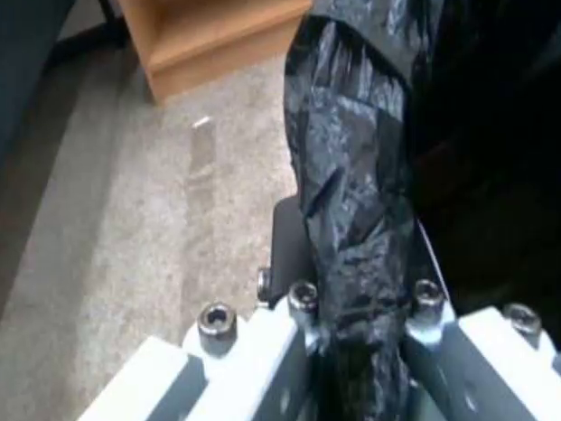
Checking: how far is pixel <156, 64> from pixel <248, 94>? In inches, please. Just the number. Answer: 8.4
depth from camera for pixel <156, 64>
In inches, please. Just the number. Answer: 37.5
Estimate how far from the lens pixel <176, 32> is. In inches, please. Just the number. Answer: 40.0
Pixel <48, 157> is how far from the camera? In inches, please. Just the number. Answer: 37.6
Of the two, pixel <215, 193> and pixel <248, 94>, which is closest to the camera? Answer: pixel <215, 193>
